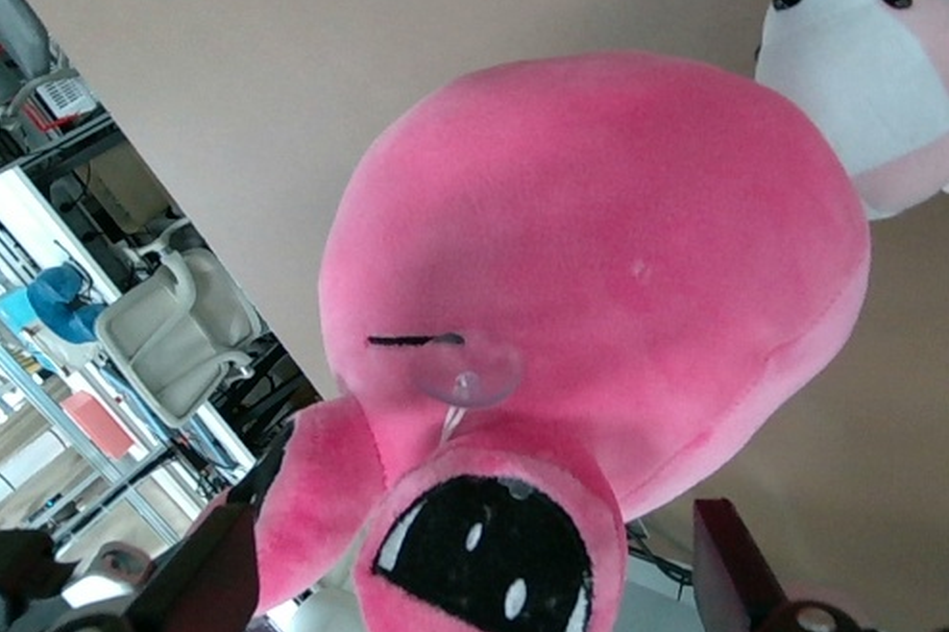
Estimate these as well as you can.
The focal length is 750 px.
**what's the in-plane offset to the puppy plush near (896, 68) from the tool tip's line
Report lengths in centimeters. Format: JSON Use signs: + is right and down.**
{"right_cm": 15.8, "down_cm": -11.3}

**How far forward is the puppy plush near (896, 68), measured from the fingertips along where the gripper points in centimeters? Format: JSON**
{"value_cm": 14.0}

